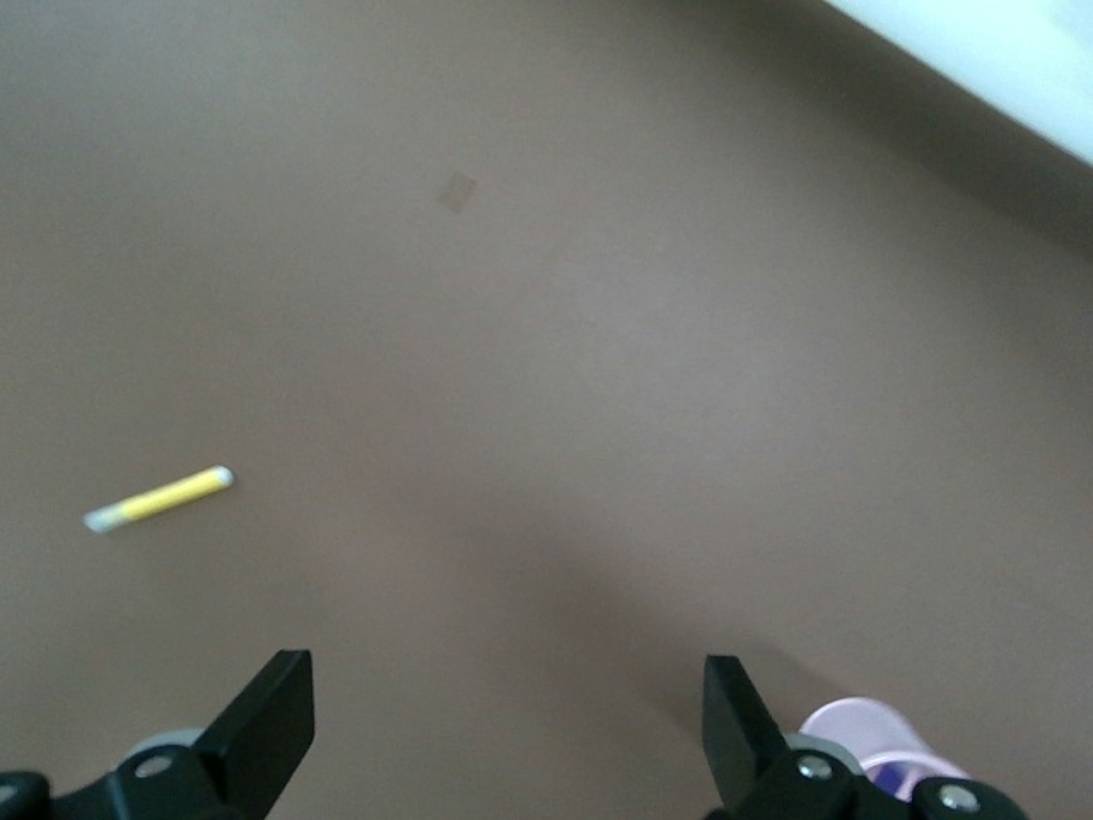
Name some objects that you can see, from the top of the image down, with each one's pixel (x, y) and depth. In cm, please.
yellow marker: [214, 479]; 54.4 cm
light purple cup: [887, 749]; 41.6 cm

